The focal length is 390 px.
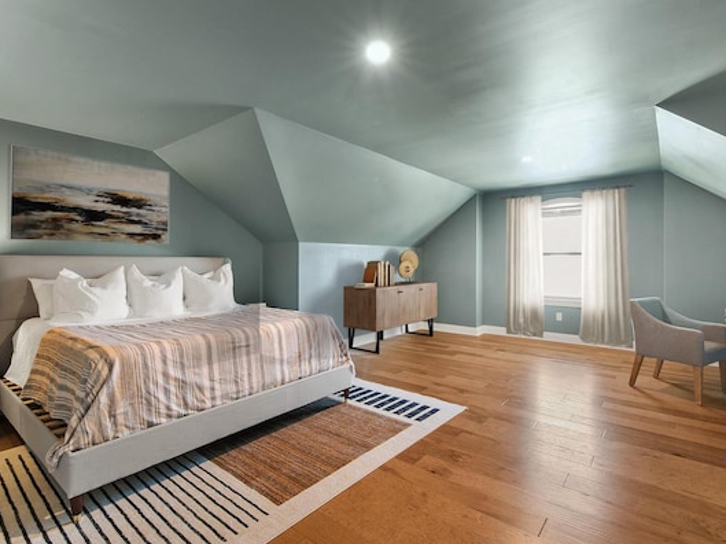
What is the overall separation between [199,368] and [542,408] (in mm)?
2550

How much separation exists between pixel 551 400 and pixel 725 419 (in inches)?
46.1

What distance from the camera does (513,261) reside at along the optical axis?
5.63 meters

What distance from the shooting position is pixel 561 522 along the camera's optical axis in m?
1.80

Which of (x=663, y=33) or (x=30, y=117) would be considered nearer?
(x=663, y=33)

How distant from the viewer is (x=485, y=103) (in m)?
2.72

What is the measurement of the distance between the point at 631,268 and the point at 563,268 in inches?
33.4

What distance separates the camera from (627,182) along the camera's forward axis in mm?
4788

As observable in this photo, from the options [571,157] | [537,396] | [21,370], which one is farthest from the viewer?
[571,157]

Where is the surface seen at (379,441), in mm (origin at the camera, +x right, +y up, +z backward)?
(112, -1087, -2575)

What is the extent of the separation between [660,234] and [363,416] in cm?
424

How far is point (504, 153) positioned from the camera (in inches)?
153

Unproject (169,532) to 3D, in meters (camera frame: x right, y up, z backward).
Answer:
(-0.83, -1.12, -1.78)

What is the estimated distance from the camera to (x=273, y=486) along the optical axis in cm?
210

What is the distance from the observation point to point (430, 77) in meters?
2.36

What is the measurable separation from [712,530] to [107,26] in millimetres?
3625

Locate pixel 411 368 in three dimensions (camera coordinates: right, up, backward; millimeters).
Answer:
(519, -1018, -4189)

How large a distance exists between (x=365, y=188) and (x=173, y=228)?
2079 millimetres

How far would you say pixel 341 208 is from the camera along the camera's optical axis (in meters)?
4.40

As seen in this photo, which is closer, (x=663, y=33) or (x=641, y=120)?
(x=663, y=33)

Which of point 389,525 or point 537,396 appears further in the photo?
point 537,396

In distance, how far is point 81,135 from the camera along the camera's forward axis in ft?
11.3

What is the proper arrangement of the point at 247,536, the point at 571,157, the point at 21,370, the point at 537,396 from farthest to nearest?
the point at 571,157, the point at 537,396, the point at 21,370, the point at 247,536
